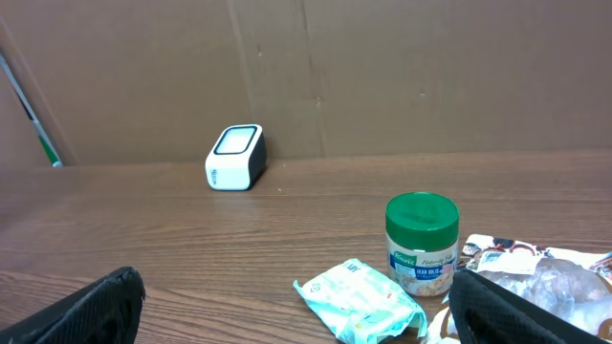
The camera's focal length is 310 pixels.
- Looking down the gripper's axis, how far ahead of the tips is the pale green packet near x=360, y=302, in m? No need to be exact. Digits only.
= 0.13
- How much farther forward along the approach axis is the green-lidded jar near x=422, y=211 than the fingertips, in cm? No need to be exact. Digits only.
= 18
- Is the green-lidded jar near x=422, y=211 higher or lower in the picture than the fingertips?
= higher
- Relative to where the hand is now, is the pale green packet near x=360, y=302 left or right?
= right
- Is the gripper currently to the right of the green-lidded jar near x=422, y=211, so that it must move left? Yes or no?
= no
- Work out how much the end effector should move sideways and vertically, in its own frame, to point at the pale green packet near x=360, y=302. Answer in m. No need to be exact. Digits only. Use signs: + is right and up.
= [0.05, -0.15]
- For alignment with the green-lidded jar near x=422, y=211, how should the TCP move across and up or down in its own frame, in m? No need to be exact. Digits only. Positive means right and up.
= [0.11, -0.08]
